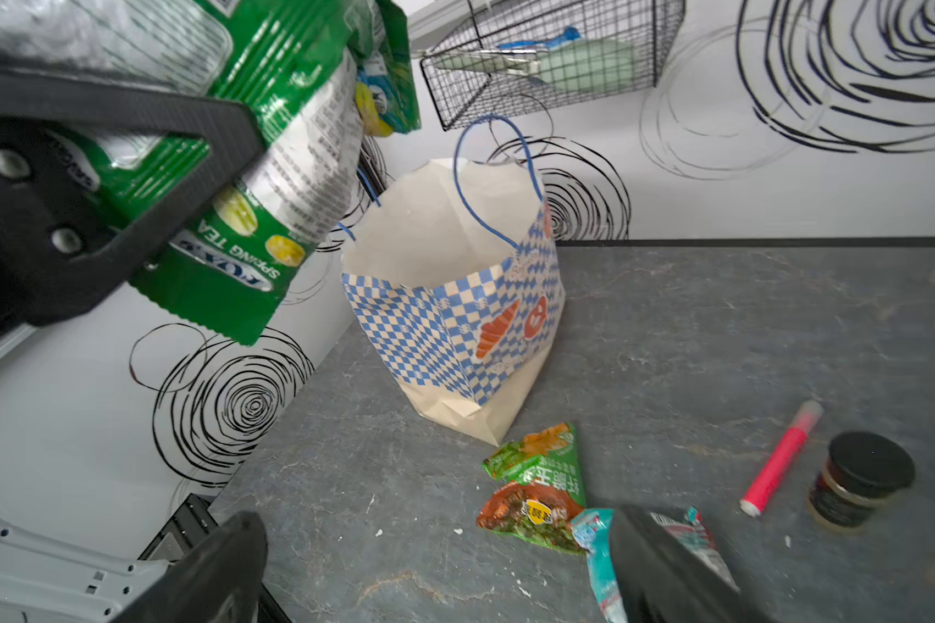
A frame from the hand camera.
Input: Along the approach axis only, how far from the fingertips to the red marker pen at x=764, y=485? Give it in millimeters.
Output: 180 millimeters
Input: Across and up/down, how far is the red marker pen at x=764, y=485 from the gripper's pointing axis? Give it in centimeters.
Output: Right by 31.5 centimeters; down by 20.6 centimeters
